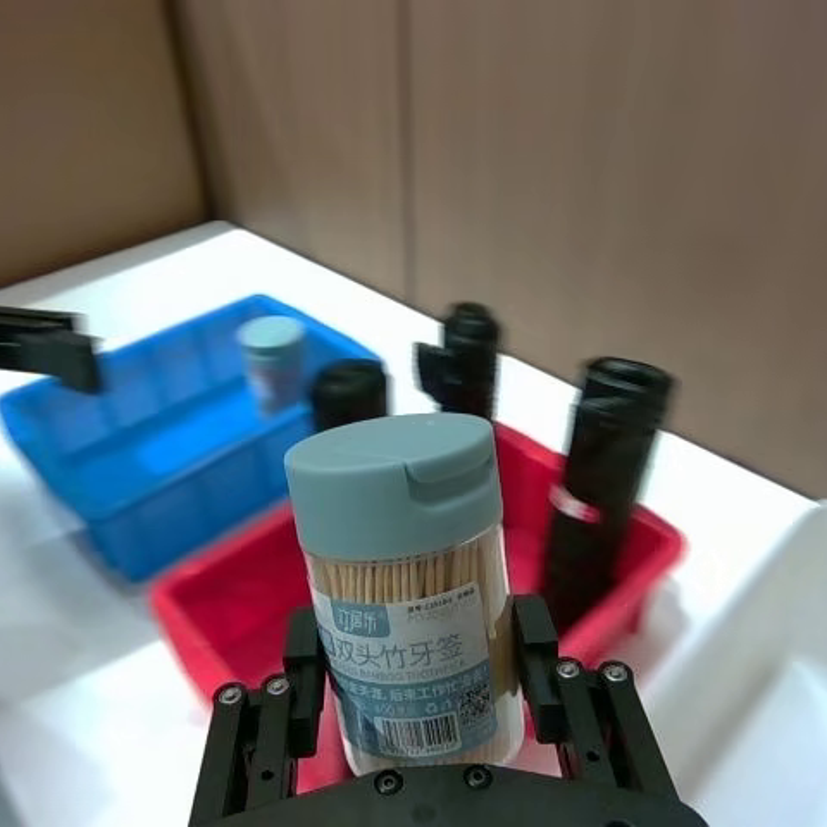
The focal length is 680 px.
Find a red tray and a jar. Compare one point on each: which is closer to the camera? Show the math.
Red tray: at (224, 603), depth ≈ 38.2 cm
Jar: at (397, 500), depth ≈ 13.1 cm
Compare the depths: 13.1 < 38.2
Answer: jar
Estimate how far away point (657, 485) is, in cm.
51.1
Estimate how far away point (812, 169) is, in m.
0.400
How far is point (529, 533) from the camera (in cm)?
46.4
